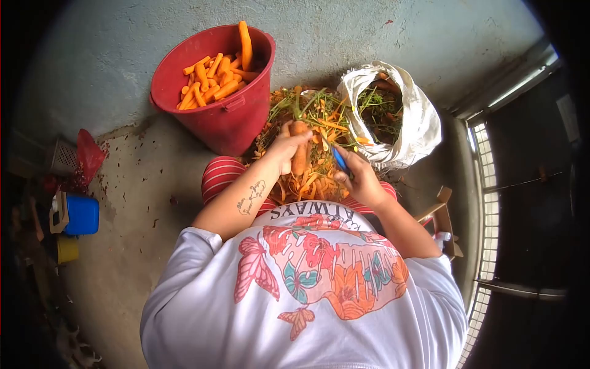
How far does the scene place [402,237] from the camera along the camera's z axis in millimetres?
348

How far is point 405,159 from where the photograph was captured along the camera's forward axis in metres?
0.642

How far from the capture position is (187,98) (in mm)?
592

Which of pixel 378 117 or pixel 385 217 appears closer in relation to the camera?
pixel 385 217

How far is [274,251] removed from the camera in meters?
0.247

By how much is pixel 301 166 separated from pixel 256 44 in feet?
1.849

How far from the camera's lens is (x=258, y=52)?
1.953 ft

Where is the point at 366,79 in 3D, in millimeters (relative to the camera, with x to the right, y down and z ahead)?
(308, -464, 694)

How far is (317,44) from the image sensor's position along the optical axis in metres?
0.696

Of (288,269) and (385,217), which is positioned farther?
(385,217)

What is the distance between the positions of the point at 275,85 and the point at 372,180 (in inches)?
35.08

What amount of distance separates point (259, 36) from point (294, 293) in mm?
770

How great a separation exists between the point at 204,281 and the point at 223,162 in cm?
34.6

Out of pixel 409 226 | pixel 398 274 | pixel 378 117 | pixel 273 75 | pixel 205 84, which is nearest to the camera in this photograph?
pixel 398 274

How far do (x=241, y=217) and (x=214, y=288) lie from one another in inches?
6.77

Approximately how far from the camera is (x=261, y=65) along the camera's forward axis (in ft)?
1.982

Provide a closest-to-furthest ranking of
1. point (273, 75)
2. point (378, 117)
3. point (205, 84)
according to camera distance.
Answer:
point (205, 84) → point (378, 117) → point (273, 75)

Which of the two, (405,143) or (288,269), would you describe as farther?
(405,143)

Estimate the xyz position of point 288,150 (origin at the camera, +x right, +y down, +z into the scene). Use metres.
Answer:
(-0.016, -0.074, 0.396)

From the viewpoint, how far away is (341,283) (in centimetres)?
21.3

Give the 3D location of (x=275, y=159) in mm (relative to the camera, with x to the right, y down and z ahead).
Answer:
(-43, -54, 388)

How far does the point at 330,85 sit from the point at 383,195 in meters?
0.900

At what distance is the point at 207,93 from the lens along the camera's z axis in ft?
1.919
